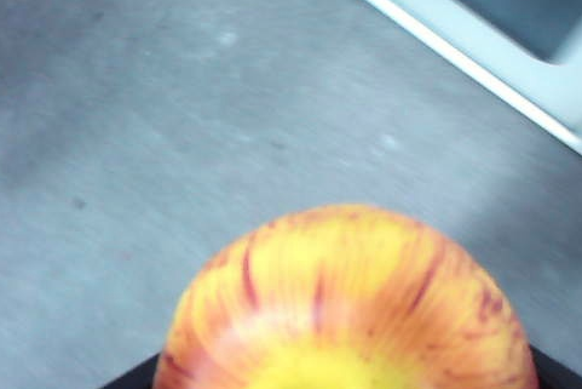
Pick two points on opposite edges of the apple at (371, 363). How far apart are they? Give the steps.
Real size ≈ 5.9 cm
Opposite edges: (159, 363), (532, 363)
Apparent size = 532 - 159 = 373 px
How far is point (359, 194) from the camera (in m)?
0.33
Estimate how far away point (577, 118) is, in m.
0.29
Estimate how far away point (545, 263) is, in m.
0.32
